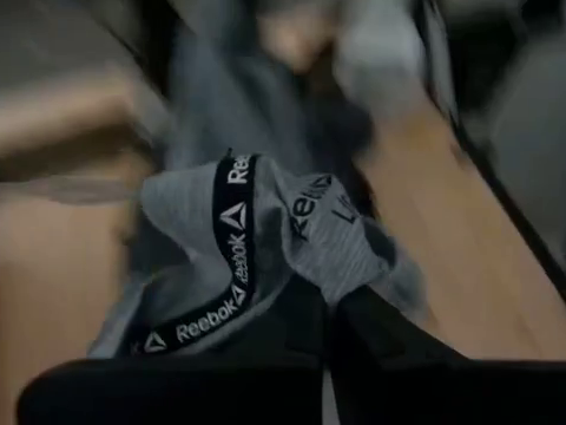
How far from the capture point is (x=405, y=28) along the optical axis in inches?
18.34

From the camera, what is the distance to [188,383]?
0.036 metres

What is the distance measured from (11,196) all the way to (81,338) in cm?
27.1

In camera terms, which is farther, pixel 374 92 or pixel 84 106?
pixel 84 106

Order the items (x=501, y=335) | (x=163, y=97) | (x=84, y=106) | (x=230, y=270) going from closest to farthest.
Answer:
(x=230, y=270) → (x=501, y=335) → (x=163, y=97) → (x=84, y=106)

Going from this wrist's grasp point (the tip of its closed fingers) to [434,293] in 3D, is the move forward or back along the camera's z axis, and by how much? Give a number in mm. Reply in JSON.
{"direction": "forward", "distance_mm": 343}

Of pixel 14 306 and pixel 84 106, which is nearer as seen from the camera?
pixel 14 306

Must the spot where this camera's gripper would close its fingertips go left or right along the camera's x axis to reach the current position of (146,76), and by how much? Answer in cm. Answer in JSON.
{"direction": "left", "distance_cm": 18.6}

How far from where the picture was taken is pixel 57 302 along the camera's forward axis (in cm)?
49.7

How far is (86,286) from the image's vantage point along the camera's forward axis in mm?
504

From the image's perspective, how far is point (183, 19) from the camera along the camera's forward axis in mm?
448

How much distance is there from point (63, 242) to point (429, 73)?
1.907ft

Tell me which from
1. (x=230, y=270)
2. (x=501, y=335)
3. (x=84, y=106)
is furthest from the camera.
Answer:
(x=84, y=106)

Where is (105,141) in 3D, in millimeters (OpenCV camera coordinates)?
(-282, -113, 616)

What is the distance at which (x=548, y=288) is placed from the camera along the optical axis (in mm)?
441

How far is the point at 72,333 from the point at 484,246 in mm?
526

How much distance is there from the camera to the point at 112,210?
0.556 meters

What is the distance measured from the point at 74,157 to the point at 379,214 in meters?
0.472

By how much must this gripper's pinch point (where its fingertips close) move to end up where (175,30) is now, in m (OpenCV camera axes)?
(-0.140, -0.233, 0.341)

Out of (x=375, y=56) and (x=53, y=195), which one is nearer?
(x=375, y=56)

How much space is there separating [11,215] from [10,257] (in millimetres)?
71

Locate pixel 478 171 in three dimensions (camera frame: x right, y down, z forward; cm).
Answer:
(27.5, -5.7, 52.7)

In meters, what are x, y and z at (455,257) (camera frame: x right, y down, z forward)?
(0.218, 0.057, 0.471)

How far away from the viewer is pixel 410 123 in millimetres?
578

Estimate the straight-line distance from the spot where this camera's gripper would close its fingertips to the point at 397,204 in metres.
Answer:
0.431

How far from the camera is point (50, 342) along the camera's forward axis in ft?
1.548

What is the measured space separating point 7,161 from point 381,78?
0.584 m
